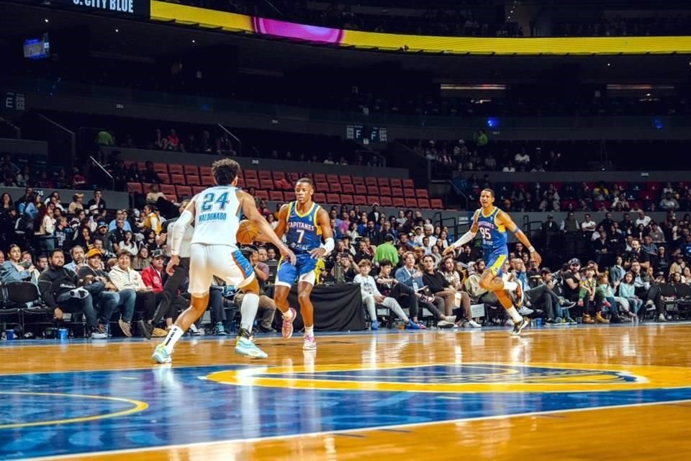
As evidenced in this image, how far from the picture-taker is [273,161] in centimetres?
3484

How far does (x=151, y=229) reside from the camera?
20562 mm

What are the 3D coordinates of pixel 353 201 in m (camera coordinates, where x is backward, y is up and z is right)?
(-32.94, 0.95, 0.27)

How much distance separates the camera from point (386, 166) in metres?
38.1

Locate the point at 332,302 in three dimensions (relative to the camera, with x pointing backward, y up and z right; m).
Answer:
(-18.17, -1.29, -0.23)

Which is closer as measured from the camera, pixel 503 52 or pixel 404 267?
pixel 404 267

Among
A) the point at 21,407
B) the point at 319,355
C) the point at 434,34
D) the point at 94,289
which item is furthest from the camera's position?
the point at 434,34

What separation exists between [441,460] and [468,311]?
657 inches

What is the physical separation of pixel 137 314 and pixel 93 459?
504 inches

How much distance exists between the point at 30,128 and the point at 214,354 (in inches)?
862

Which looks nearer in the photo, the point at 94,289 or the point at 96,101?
the point at 94,289

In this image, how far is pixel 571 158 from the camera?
42.0 metres

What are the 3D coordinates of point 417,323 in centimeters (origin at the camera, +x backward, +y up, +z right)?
(-1964, -180, 139)

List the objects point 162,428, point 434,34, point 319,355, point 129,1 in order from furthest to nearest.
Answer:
point 434,34 > point 129,1 > point 319,355 > point 162,428

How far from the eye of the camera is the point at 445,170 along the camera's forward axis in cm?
3816

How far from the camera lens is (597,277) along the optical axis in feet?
76.8

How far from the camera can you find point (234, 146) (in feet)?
117

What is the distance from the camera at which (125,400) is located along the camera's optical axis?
21.0 ft

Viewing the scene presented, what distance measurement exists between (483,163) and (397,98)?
4.91 m

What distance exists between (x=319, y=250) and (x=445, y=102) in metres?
31.2

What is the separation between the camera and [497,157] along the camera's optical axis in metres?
41.5

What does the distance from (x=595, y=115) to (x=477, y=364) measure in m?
34.4

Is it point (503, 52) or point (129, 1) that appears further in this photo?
point (503, 52)
